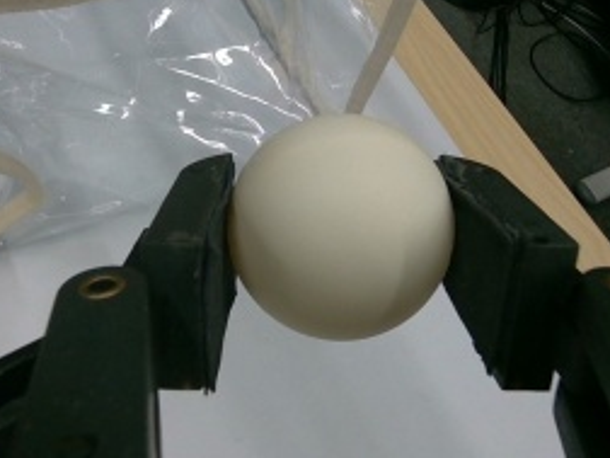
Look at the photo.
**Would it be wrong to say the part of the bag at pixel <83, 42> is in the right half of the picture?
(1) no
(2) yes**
2

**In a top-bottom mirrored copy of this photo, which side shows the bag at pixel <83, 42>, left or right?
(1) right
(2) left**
2

